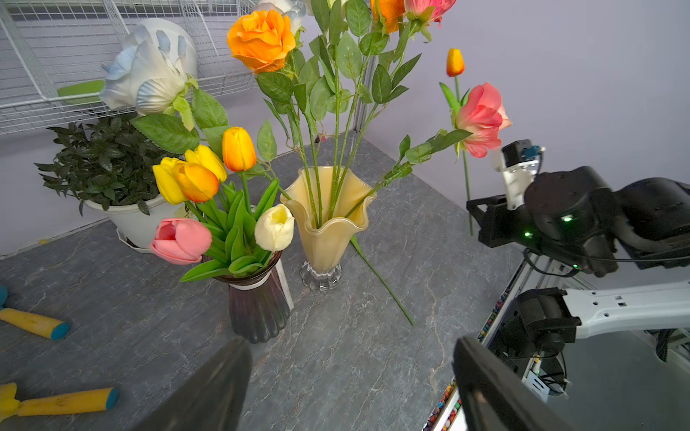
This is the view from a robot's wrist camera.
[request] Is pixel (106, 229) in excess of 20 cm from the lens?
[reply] Yes.
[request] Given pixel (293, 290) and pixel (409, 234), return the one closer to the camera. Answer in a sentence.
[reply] The nearer one is pixel (293, 290).
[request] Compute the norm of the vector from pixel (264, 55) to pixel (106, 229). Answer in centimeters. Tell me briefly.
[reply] Looks like 54.0 cm.
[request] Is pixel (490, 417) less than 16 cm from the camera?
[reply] Yes.
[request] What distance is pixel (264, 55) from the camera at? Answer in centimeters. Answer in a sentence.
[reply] It's roughly 28.4 cm from the lens.
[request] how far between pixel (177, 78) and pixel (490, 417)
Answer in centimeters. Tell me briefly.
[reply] Straight line: 33.5 cm.
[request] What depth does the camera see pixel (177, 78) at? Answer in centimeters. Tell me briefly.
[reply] 24.6 cm, roughly.
